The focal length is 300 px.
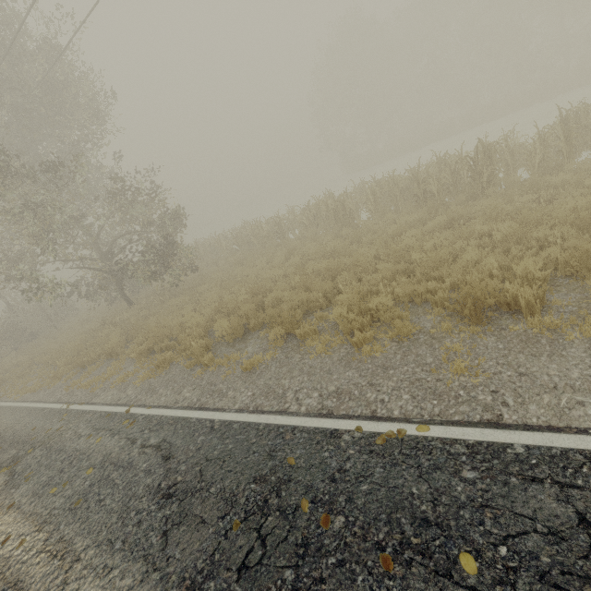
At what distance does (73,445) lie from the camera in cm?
651

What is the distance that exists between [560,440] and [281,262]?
37.0 feet

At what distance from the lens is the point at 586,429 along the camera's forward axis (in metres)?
2.95

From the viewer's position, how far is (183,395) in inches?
269

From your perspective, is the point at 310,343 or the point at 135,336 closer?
the point at 310,343

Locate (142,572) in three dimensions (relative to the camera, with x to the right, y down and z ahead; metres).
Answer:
(-1.72, 3.13, 3.33)

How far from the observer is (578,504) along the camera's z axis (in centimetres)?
242

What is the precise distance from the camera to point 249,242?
65.4 feet

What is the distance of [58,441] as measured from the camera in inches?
273

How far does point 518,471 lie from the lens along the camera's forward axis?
279 centimetres

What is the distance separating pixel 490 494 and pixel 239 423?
3587mm

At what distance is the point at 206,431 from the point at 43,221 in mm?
11634

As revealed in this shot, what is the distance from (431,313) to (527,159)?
7821 millimetres

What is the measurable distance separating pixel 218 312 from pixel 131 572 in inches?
308

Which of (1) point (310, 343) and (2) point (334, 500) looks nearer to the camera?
(2) point (334, 500)

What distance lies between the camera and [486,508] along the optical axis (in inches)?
104

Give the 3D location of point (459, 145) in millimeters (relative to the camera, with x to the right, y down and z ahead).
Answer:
(14067, -12878, 25359)

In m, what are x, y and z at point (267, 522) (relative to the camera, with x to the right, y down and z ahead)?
(-0.31, 2.52, 3.29)

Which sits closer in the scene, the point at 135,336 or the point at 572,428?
the point at 572,428

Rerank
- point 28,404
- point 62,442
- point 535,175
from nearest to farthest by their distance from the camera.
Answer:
1. point 62,442
2. point 535,175
3. point 28,404

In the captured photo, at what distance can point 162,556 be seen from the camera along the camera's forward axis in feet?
11.2

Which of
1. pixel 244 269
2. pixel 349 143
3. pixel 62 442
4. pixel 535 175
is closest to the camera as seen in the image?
pixel 62 442
